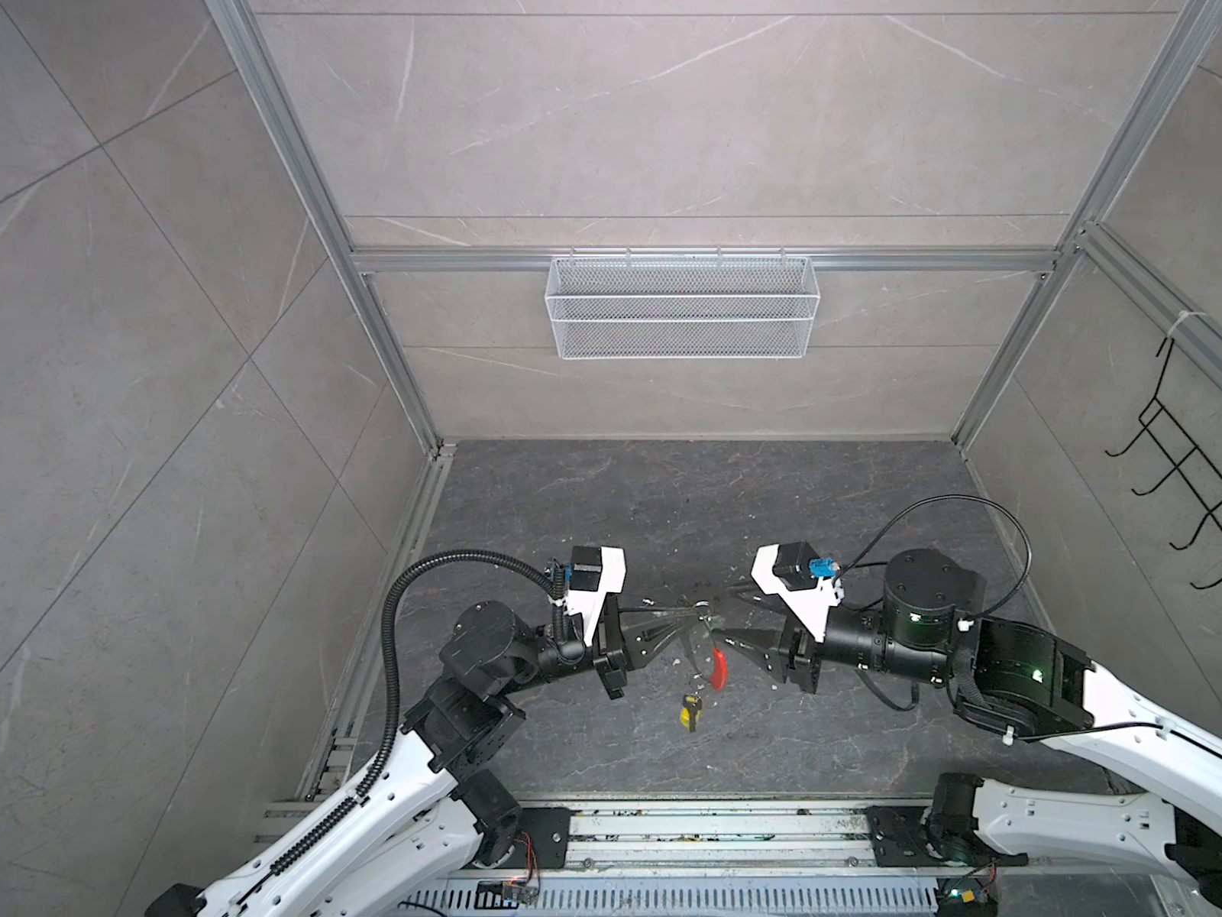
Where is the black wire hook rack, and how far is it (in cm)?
(1193, 468), 73.4 cm
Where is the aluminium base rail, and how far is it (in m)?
(606, 835), 0.764 m
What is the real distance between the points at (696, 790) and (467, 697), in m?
0.424
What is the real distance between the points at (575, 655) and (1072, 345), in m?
0.968
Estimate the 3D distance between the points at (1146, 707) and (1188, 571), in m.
0.440
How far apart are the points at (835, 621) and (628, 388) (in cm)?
79.7
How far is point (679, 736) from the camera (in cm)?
84.1
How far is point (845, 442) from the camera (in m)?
1.226
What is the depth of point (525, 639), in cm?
50.0
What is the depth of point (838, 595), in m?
0.470
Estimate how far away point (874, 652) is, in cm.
47.0
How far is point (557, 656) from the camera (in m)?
0.528
